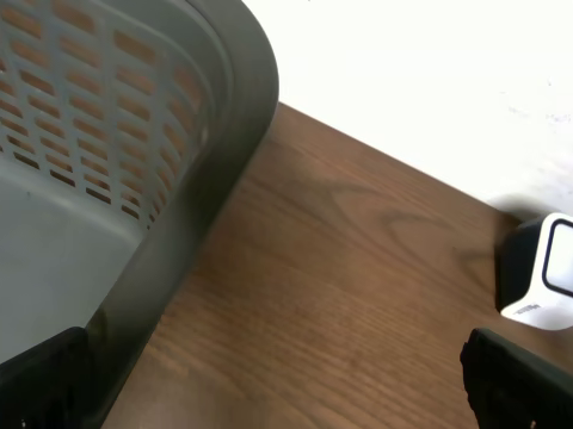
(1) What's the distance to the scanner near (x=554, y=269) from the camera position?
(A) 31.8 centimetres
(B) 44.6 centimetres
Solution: B
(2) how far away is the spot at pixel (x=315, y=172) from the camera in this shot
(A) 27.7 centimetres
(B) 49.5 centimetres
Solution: B
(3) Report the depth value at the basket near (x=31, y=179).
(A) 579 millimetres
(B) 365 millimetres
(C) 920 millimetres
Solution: B
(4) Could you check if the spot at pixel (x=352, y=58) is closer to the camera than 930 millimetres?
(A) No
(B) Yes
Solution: B
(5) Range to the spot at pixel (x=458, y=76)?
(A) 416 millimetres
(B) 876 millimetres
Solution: A
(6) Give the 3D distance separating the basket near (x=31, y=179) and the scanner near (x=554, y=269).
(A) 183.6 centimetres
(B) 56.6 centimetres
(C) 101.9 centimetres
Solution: B
